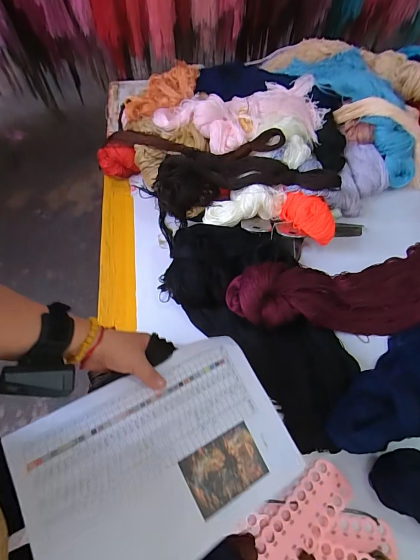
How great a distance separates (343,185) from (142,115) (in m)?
0.436

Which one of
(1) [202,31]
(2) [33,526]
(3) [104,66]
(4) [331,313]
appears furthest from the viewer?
(3) [104,66]

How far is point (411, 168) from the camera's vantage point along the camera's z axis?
650 millimetres

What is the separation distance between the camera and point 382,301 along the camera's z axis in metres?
0.540

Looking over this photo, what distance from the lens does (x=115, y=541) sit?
0.345 m

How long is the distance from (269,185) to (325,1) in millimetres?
1020

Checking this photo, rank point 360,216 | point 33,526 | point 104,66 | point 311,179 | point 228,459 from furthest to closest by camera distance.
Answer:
1. point 104,66
2. point 360,216
3. point 311,179
4. point 228,459
5. point 33,526

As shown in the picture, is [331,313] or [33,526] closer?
[33,526]

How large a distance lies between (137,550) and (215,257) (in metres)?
0.389

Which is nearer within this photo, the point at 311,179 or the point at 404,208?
the point at 311,179

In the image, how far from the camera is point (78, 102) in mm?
1670

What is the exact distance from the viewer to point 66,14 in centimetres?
117.9

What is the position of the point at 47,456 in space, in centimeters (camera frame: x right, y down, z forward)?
(-18.2, 19.7, 36.7)

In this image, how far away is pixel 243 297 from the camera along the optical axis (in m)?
0.494

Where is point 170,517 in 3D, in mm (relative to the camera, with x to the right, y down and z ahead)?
(-45, 266, 368)

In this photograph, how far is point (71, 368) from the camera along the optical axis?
365 millimetres

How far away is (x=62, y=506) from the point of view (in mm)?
345

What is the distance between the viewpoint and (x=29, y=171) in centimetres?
154.7

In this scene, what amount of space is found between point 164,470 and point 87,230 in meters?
1.178

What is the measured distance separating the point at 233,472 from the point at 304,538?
12.5 centimetres

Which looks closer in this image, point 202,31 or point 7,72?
point 202,31

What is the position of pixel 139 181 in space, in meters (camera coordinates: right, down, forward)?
(-0.147, -0.206, 0.688)

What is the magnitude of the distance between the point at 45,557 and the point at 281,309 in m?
0.397
